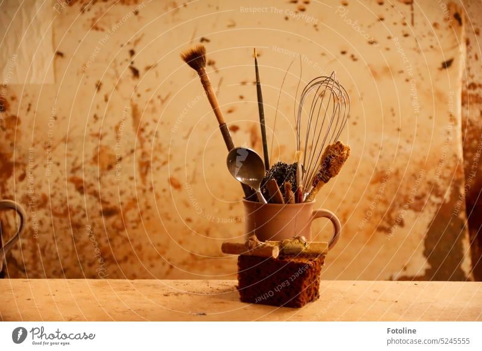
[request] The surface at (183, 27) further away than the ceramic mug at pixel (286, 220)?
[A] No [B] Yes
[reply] B
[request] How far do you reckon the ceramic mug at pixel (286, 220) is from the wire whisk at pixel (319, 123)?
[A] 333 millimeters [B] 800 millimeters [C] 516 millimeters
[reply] A
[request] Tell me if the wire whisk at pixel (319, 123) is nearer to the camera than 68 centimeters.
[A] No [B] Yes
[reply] A
